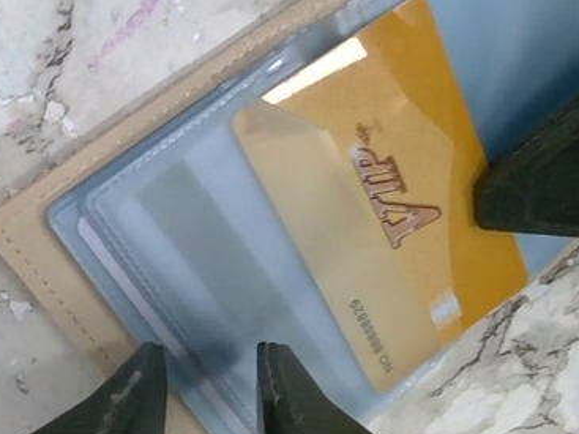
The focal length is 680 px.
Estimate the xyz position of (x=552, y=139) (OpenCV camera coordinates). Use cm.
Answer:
(5.8, -1.7, 15.6)

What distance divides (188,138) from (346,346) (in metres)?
0.066

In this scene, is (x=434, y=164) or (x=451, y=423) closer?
(x=434, y=164)

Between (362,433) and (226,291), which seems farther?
(226,291)

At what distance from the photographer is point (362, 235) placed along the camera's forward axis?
16.6 centimetres

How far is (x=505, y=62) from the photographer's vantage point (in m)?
0.177

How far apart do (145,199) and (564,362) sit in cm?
14.9

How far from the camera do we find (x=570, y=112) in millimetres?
156

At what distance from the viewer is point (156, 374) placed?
0.128 m

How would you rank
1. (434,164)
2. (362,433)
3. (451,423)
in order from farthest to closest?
(451,423), (434,164), (362,433)

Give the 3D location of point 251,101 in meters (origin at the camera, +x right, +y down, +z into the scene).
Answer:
(-0.009, -0.025, 0.150)

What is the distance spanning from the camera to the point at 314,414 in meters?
0.098

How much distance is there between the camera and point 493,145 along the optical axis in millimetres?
180

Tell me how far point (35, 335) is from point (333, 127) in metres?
0.083

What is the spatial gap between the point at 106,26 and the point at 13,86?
0.89 inches

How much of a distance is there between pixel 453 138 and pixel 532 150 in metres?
0.019

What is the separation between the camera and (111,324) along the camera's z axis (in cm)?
15.6

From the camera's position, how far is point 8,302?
5.76 inches

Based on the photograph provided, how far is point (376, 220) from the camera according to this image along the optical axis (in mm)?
167

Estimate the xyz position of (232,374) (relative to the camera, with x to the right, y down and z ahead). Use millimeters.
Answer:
(-14, 38, 163)

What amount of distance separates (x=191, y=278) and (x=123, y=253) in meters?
0.016

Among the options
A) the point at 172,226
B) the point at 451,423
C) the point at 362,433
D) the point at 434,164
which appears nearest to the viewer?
the point at 362,433

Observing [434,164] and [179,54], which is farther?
[434,164]
